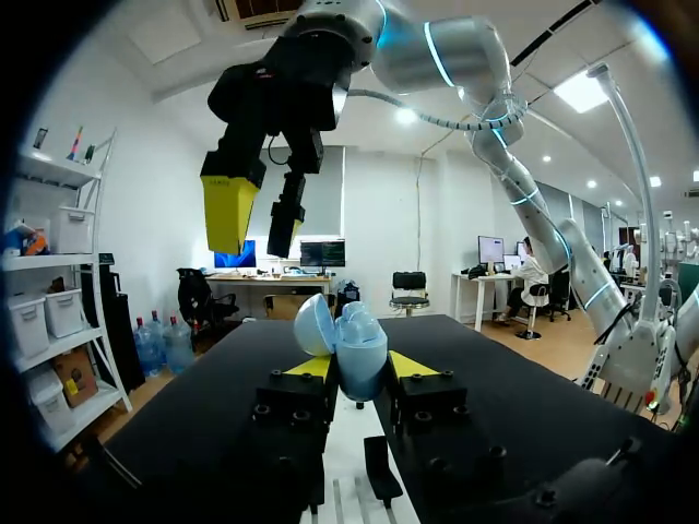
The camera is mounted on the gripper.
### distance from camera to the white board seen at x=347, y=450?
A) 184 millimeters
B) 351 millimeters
A

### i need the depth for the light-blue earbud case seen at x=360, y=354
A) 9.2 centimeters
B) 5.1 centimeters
A

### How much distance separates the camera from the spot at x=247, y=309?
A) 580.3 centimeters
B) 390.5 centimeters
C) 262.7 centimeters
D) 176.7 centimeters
C

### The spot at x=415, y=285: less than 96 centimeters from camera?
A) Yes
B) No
B

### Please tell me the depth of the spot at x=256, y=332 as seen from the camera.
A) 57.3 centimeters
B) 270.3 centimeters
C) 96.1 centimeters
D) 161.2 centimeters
A

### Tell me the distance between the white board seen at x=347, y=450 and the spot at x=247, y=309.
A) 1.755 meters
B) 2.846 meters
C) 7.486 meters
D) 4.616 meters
B

